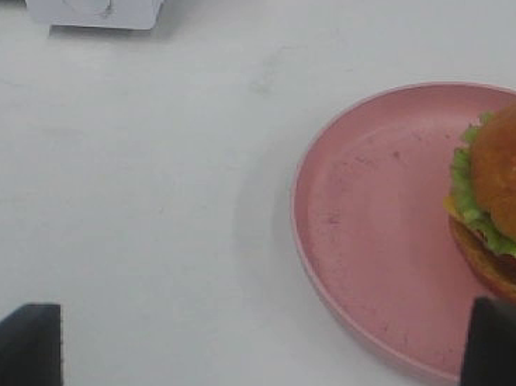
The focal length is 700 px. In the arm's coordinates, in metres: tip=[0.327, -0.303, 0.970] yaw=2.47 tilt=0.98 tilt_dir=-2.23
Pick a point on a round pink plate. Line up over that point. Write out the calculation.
Round pink plate: pixel (376, 240)
Going straight down, the gripper lands: below the picture
Error right in the picture ≈ 0.070 m
Error up in the picture ≈ 0.155 m
Picture right, in the arm's axes = (cos(yaw), sin(yaw)) = (cos(2.47), sin(2.47)) = (-0.783, 0.622)
Picture up, in the arm's axes = (-sin(yaw), cos(yaw)) = (-0.622, -0.783)
Move = error right · picture right + error up · picture up = 0.070 · (-0.783, 0.622) + 0.155 · (-0.622, -0.783) = (-0.151, -0.078) m
Target = tip + move = (0.327, -0.303) + (-0.151, -0.078) = (0.176, -0.381) m
Distance to move = √((-0.151)² + (-0.078)²) = 0.170 m
Lined up before the move (within 0.02 m)? 0.170 ≥ 0.02, so no
